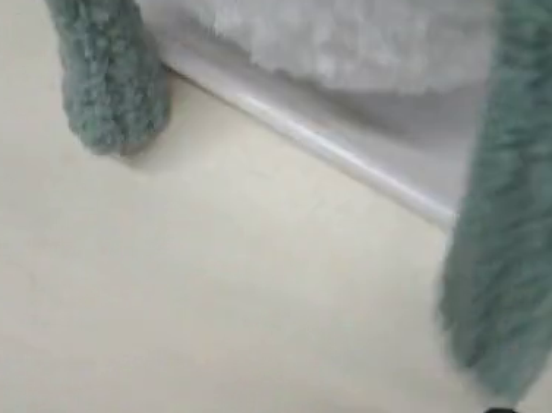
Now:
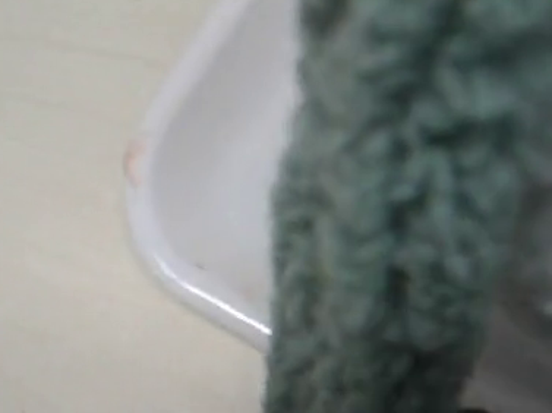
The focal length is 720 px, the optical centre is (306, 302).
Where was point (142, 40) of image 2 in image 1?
out of view
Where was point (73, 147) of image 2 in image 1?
out of view
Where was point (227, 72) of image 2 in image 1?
out of view
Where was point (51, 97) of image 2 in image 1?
out of view
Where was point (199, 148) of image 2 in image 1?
out of view
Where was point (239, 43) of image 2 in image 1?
out of view
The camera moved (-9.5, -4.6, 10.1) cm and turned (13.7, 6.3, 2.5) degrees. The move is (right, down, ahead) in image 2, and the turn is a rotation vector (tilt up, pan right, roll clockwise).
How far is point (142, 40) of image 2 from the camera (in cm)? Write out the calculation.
Match in image 1: out of view, so can't triangulate
Depth ≈ 17.7 cm
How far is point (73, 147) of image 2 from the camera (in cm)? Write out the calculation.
Match in image 1: out of view, so can't triangulate
Depth ≈ 17.3 cm
